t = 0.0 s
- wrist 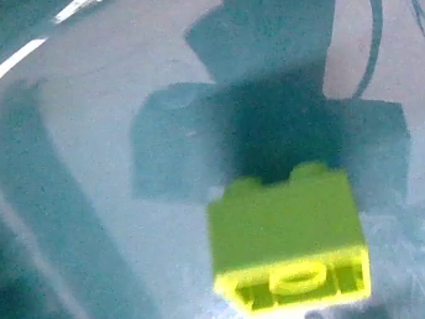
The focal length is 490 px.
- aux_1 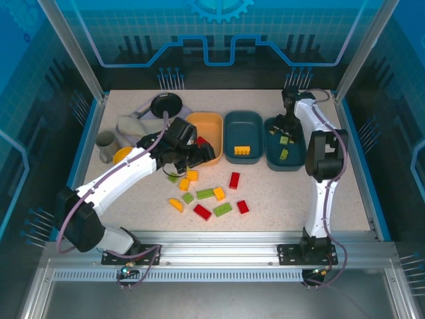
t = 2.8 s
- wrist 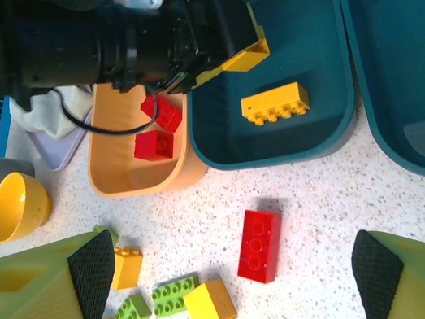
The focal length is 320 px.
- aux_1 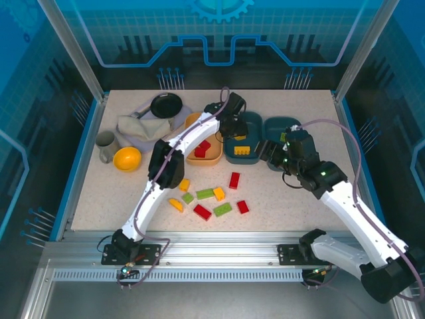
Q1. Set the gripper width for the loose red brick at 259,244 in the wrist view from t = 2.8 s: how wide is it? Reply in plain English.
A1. Roughly 0.037 meters.

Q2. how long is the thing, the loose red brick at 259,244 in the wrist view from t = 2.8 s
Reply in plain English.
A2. Approximately 0.064 meters.

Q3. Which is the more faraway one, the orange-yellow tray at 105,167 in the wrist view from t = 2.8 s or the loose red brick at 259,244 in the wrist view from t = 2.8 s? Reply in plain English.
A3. The orange-yellow tray is more distant.

